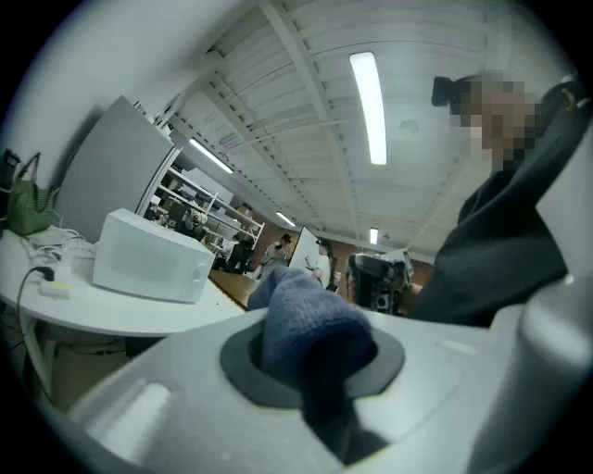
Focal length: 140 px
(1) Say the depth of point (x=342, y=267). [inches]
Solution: 171.9 inches.
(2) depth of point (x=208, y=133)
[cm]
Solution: 223.9 centimetres.
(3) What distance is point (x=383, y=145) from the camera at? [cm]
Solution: 111.0 centimetres.
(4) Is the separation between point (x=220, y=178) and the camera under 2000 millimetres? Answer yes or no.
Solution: No.
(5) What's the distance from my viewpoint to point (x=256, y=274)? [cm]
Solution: 238.1 centimetres.
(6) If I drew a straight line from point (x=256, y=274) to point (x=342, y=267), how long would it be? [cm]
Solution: 294.1 centimetres.
